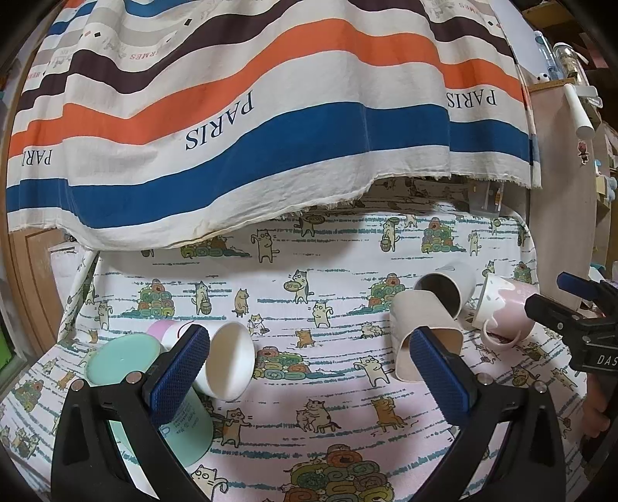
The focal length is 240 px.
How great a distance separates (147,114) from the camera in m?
0.257

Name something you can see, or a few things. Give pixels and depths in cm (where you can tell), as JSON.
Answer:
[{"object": "beige cup", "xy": [415, 310], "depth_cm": 23.4}, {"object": "handle", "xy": [498, 345], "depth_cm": 20.9}, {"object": "striped cloth", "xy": [270, 116], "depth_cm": 22.3}, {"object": "mint cup", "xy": [128, 371]}, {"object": "grey cup", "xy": [446, 290], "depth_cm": 35.9}]

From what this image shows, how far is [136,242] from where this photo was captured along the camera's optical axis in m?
0.255

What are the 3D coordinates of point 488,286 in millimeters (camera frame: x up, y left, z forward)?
(-37, -236, 244)

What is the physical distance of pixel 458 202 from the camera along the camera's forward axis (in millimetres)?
485

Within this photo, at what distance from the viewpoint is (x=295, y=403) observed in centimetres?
19.5

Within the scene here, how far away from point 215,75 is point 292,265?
0.323 m

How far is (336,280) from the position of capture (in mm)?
369

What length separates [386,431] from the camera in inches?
6.04

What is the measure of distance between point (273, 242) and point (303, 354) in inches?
6.51

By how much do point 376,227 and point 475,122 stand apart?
30.8 centimetres

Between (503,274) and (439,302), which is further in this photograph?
(503,274)

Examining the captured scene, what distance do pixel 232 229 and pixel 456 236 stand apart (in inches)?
14.94

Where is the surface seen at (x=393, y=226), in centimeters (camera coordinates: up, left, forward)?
(5.0, -13.8, 36.2)

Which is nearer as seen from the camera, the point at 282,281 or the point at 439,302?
the point at 439,302

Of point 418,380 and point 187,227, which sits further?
point 187,227

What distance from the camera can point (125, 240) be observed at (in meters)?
0.250

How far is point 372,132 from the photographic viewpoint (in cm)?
29.0
